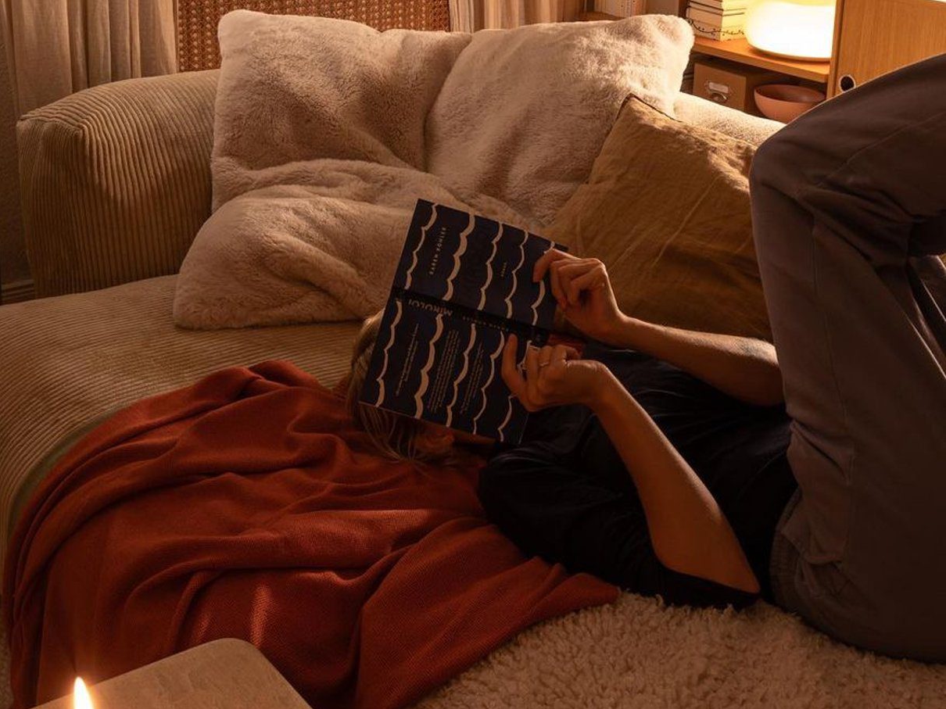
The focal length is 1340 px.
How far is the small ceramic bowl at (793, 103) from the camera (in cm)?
318.9
